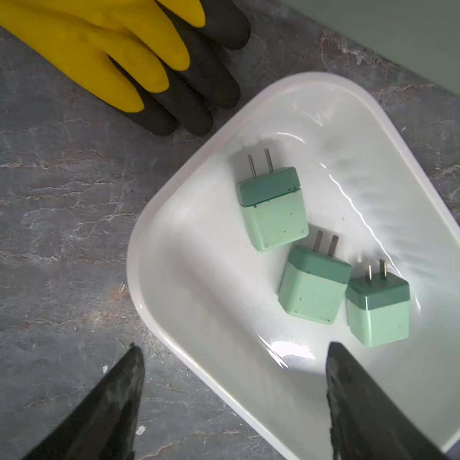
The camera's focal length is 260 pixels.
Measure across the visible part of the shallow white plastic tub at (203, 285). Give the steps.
Real size ~ 15.9 cm
Edge pixels: (223, 399), (433, 189)
Apparent size = sqrt((433 - 223)**2 + (399 - 189)**2) = 297 px
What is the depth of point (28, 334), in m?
0.189
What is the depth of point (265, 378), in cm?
19.9
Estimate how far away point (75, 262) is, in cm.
18.7
